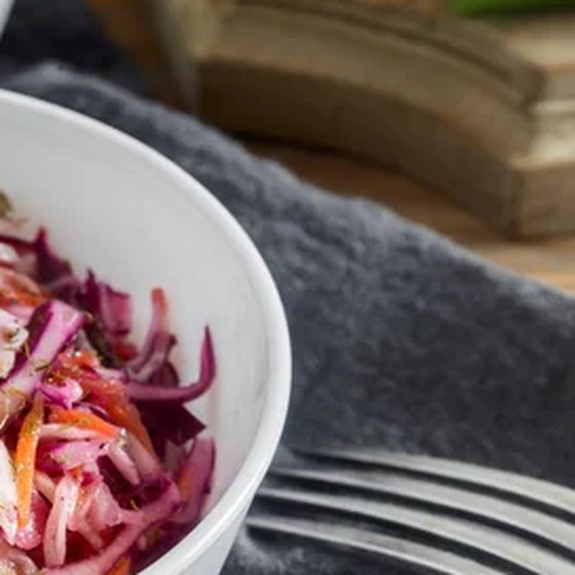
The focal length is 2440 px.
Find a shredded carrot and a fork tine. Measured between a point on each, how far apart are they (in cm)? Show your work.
Shredded carrot: at (28, 459), depth ≈ 35.5 cm
Fork tine: at (453, 506), depth ≈ 40.2 cm
Difference across the image ≈ 7.0 cm
Depth difference = 40.2 - 35.5 = 4.7 cm
Straight-line distance = √(difference across the image² + depth difference²) = √(7.0² + 4.7²) = 8.4 cm
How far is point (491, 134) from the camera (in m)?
0.495
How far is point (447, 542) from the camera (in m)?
0.400
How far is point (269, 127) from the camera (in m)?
0.528
